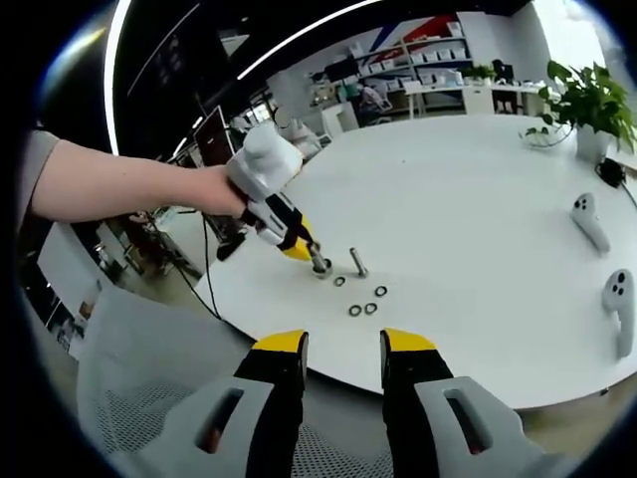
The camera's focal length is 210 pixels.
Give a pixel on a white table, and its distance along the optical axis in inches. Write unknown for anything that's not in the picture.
(478, 179), 15.8 inches
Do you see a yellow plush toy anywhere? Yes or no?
no
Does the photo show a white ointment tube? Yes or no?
no
